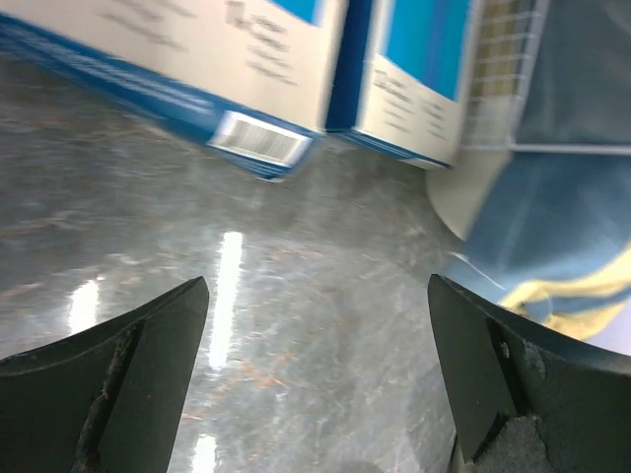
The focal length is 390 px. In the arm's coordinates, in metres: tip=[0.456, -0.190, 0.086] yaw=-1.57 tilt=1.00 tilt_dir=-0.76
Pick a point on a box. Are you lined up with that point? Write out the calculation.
Box: at (231, 74)
Where the gripper would land if lowered vertically: (215, 253)
Offset right in the image ≈ -0.020 m (as if seen from straight overhead; perspective puts the point's pixel right of the landing spot)
Offset up in the image ≈ 0.077 m
Image right, in the arm's axes = (cos(yaw), sin(yaw)) = (cos(-1.57), sin(-1.57)) = (0.001, -1.000)
Image up, in the arm's axes = (-sin(yaw), cos(yaw)) = (1.000, 0.001)
Move = offset right * image right + offset up * image up = -0.020 * (0.001, -1.000) + 0.077 * (1.000, 0.001) = (0.077, 0.020) m
Target = tip + move = (0.456, -0.190) + (0.077, 0.020) = (0.533, -0.170) m
Distance to move = sqrt(0.077^2 + 0.020^2) = 0.080 m
Lined up (within 0.02 m)? 0.080 >= 0.02, so no
